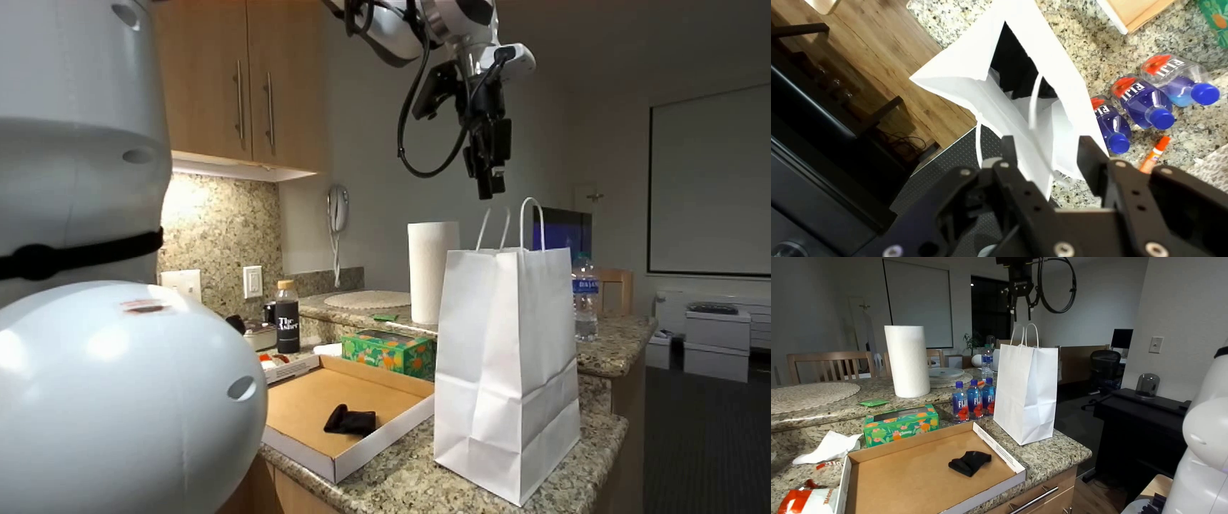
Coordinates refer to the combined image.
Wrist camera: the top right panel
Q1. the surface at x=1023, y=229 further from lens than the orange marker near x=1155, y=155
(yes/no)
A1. no

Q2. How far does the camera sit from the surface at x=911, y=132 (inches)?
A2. Close to 66.4 in.

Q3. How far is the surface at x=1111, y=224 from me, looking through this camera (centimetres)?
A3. About 9.0 cm.

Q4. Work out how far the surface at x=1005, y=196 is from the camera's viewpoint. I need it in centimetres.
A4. Its depth is about 9.8 cm.

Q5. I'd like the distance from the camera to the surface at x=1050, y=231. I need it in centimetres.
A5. About 7.5 cm.

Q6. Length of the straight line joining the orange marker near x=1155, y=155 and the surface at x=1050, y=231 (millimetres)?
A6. Estimated: 497 mm.

